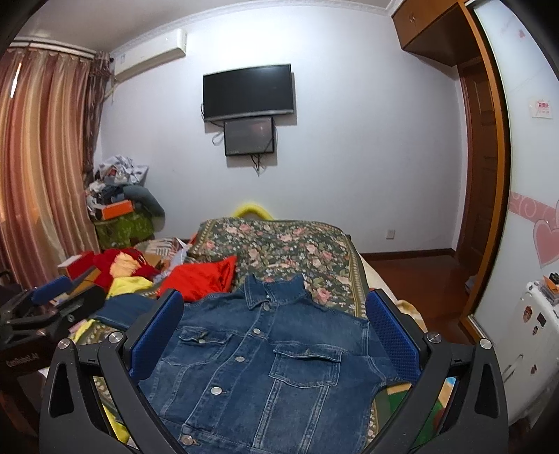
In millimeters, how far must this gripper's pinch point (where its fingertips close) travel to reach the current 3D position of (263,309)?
442

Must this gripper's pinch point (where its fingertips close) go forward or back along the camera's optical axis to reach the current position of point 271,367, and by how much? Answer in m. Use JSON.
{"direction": "forward", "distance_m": 0.193}

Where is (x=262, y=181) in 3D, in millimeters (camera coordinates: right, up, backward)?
(-92, 418, -1749)

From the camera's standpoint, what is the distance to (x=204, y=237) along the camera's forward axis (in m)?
0.947

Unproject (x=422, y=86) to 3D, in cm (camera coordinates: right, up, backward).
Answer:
(140.7, 136.8, -130.2)

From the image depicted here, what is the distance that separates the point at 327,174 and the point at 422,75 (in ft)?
4.838

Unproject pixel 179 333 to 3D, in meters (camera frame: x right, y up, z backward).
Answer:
(-0.227, -0.248, -0.447)

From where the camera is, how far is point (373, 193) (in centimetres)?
171.0

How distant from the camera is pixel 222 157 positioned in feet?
5.581

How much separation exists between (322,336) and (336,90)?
1763mm

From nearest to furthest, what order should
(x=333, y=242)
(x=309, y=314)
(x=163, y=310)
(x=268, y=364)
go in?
(x=163, y=310) → (x=268, y=364) → (x=309, y=314) → (x=333, y=242)

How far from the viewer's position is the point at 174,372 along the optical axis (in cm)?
28.9

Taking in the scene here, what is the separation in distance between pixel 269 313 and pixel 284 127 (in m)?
1.489

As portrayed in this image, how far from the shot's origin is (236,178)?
1.757 meters

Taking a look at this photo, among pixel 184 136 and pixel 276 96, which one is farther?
pixel 184 136

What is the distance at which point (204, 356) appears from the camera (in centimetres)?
36.1

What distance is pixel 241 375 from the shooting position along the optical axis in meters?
0.281

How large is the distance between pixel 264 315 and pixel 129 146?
212.9cm

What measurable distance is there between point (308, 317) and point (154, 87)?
7.356ft

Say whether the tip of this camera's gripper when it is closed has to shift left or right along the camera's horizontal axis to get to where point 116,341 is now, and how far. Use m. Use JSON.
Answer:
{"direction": "left", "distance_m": 0.063}

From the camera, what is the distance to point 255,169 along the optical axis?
1719 millimetres

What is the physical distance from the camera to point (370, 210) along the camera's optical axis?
1.762m

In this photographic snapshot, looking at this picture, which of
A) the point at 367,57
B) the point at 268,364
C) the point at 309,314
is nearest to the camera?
the point at 268,364

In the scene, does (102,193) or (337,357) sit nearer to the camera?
(337,357)

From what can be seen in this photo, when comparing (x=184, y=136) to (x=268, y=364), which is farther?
(x=184, y=136)

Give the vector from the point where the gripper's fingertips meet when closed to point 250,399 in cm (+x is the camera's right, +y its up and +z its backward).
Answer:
(-3.3, -19.7, -10.2)

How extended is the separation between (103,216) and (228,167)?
3.751ft
